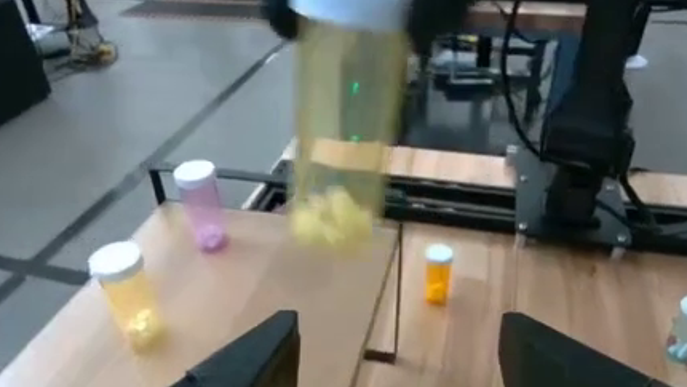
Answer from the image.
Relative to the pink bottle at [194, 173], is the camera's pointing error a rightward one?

yes

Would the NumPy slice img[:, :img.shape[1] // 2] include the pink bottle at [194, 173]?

yes

